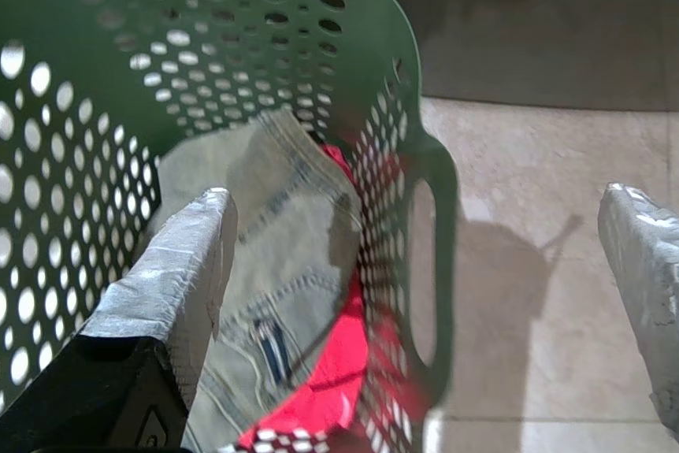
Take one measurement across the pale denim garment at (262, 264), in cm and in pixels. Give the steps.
Actual size ≈ 26.7 cm
Endpoints: (242, 128), (283, 400)
Apparent size = √((283 − 242)² + (400 − 128)²) = 275 px
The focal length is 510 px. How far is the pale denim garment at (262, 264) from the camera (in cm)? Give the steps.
Depth = focal length × actual size ÷ apparent size = 510 × 26.7 ÷ 275 = 49.5 cm
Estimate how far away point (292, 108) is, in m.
0.526
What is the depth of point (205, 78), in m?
0.470
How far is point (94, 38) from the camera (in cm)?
37.8
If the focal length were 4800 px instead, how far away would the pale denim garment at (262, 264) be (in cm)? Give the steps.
Depth = focal length × actual size ÷ apparent size = 4800 × 26.7 ÷ 275 = 466.0 cm
